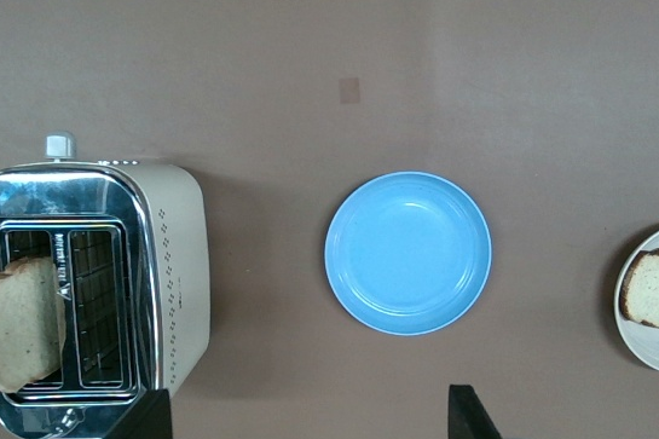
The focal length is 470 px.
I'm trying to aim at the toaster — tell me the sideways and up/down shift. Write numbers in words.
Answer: eighteen centimetres to the left, four centimetres up
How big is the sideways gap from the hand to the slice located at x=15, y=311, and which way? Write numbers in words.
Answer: twenty-five centimetres to the left
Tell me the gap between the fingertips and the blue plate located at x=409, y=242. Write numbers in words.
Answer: forty-two centimetres
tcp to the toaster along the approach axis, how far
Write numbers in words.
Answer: twenty-three centimetres
